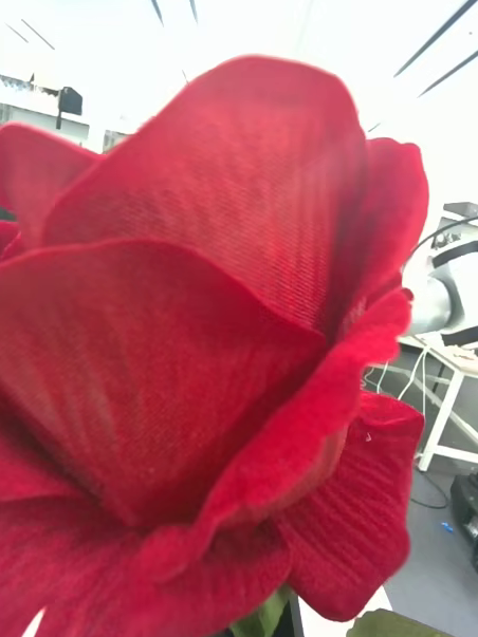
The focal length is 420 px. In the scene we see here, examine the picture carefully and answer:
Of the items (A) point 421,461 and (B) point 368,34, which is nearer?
(A) point 421,461

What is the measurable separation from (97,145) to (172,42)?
5.568ft

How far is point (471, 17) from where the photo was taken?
2.89 metres

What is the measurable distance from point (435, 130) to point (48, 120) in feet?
15.33

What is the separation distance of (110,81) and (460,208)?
439.3 centimetres

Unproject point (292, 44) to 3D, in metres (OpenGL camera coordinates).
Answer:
(0.493, 2.536, -3.827)

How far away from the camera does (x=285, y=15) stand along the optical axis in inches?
137.53

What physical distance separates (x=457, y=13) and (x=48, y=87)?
4.70m

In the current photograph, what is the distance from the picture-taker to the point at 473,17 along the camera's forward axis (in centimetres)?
288.0

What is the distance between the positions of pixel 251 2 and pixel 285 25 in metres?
0.35

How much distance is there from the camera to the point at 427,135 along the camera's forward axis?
4.41m

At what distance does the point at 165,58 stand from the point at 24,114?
209.4 centimetres

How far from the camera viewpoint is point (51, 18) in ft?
14.64

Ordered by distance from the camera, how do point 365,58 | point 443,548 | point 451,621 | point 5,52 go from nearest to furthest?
1. point 451,621
2. point 443,548
3. point 365,58
4. point 5,52

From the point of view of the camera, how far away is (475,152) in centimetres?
430.6

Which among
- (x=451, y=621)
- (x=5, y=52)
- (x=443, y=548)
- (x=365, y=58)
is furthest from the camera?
(x=5, y=52)

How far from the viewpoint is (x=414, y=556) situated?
1.85 m

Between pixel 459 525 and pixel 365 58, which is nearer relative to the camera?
pixel 459 525

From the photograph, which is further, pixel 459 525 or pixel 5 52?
pixel 5 52

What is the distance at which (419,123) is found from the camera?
4343 millimetres

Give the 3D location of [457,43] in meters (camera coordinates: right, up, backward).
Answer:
(1.665, 2.101, -3.154)

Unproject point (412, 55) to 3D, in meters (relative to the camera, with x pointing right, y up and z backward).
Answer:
(1.441, 2.187, -3.427)

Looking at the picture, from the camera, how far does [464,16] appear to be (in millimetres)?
2896
